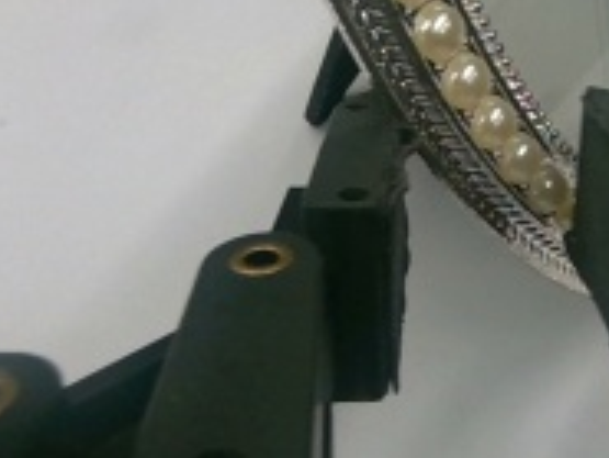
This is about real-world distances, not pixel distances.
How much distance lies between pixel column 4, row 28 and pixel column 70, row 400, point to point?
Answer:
roughly 24.4 centimetres
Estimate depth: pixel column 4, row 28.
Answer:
roughly 28.1 centimetres
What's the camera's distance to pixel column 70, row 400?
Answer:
roughly 7.2 centimetres
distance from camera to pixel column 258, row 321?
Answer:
roughly 7.0 centimetres
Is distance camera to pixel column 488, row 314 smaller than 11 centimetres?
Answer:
no
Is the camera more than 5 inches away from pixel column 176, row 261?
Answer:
yes
